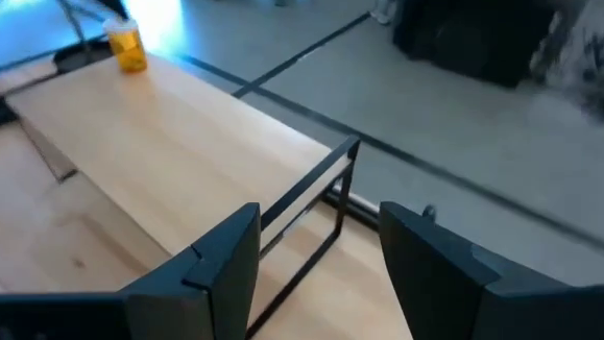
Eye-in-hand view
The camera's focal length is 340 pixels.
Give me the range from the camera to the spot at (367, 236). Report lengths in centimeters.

Roughly 47.9 centimetres.

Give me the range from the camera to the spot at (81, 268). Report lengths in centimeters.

Roughly 42.7 centimetres.

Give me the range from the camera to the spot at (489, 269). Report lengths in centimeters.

Roughly 6.5 centimetres.

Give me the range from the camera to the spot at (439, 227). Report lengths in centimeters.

Roughly 8.5 centimetres.

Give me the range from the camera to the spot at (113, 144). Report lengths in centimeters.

Roughly 38.1 centimetres.

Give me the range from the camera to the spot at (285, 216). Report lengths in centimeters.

Roughly 29.1 centimetres.

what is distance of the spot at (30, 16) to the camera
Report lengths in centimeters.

Estimated at 279.1 centimetres.

